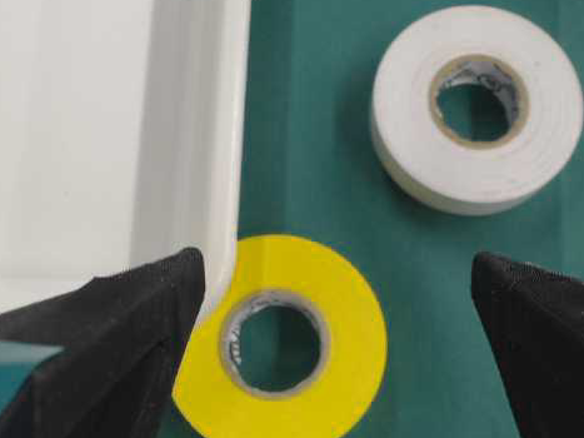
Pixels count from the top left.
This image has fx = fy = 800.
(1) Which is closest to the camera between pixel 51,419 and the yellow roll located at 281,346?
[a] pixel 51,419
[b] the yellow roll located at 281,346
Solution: a
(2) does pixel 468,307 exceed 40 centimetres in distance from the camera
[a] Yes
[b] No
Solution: b
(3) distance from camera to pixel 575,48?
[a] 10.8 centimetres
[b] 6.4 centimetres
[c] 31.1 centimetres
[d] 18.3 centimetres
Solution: c
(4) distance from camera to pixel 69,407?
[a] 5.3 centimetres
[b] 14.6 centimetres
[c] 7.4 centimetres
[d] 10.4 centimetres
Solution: d
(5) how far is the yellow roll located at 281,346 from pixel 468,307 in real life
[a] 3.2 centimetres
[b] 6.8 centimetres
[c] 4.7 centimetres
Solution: b
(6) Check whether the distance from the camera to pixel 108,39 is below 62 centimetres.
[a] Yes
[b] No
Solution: a
